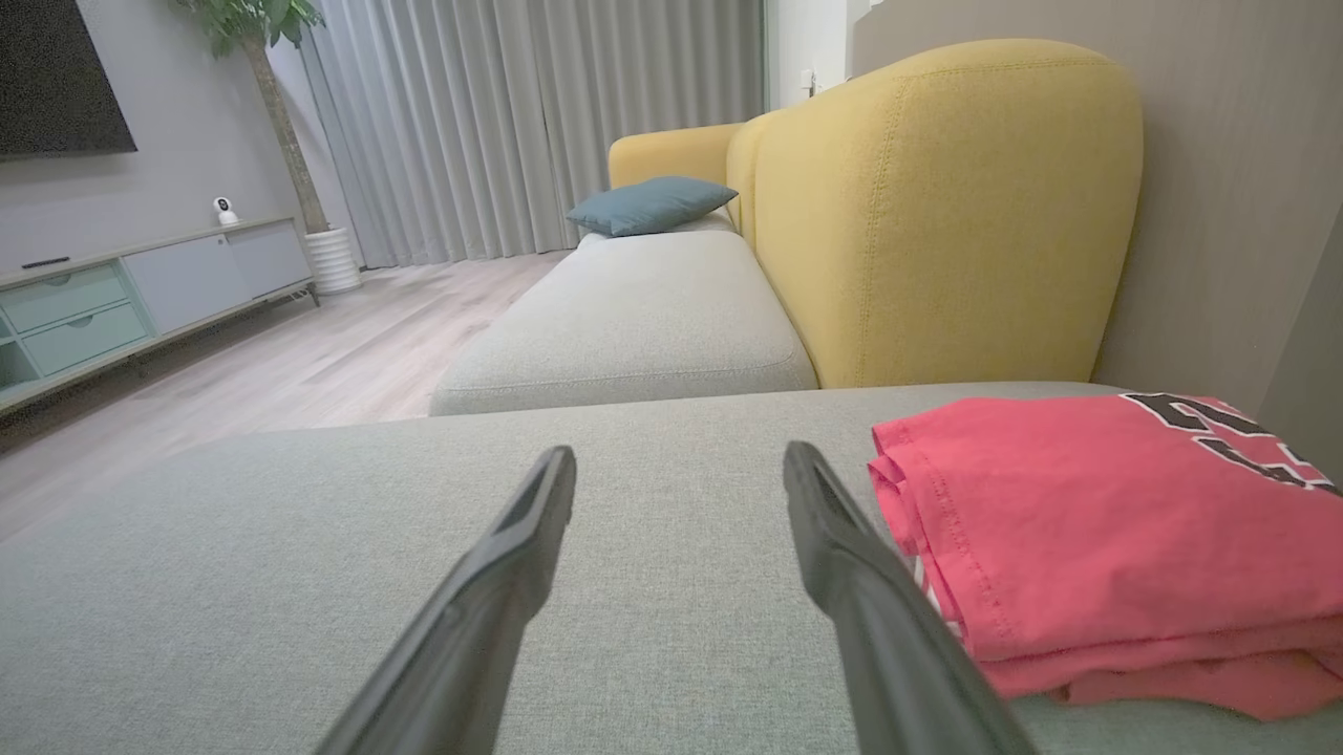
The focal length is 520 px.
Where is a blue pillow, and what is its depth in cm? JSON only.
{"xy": [645, 208], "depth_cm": 169.8}
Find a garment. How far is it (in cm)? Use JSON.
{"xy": [1116, 525], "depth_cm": 22.2}
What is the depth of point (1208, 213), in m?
0.469
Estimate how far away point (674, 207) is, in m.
1.710
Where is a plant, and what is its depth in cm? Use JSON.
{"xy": [254, 29], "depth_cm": 260.7}
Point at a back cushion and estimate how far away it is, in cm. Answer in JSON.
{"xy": [949, 176], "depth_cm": 51.6}
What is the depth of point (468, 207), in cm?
367.4
